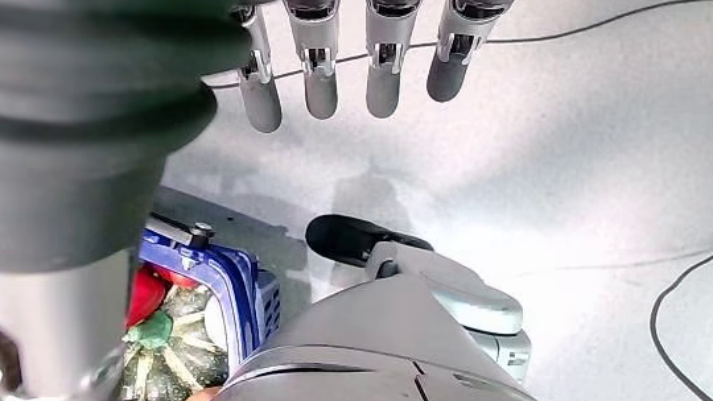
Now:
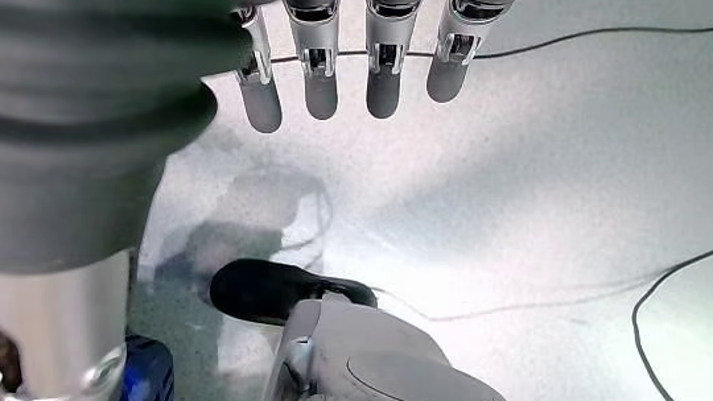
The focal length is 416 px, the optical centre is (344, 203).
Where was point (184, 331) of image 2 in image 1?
[286, 269]
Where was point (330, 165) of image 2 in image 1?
[399, 142]
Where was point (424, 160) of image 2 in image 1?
[483, 135]
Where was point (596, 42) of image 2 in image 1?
[664, 15]
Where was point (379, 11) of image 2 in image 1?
on the gripper
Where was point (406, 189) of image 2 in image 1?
[465, 161]
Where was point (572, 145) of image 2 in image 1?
[633, 117]
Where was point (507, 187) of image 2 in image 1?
[563, 158]
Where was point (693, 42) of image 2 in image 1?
out of view
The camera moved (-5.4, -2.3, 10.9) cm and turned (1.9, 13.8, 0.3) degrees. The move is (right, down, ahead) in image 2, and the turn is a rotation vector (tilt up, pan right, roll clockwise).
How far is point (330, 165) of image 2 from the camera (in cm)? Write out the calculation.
Same point in image 1: (399, 142)
Lens distortion: small
With the camera's turn undone = (399, 142) rotated by (-1.9, -13.8, -0.3) degrees = (298, 156)
Shift in x = 298 - 330 = -32 px
Pixels from centre = 298 - 344 = -46 px
Depth = (focal length × move right - pixels from centre × move ahead) / shift = (416 × (-5.4) - (-46) × 10.9) / (-32) = (-2246.4 - (-501.4)) / (-32) = -1745 / (-32) = 54.5 cm
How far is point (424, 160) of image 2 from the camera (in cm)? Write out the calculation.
Same point in image 1: (483, 135)
Lens distortion: small
With the camera's turn undone = (483, 135) rotated by (-1.9, -13.8, -0.3) degrees = (377, 152)
Shift in x = 377 - 424 = -47 px
Pixels from centre = 377 - 344 = 33 px
Depth = (focal length × move right - pixels from centre × move ahead) / shift = (416 × (-5.4) - 33 × 10.9) / (-47) = (-2246.4 - 359.7) / (-47) = -2606.1 / (-47) = 55.4 cm
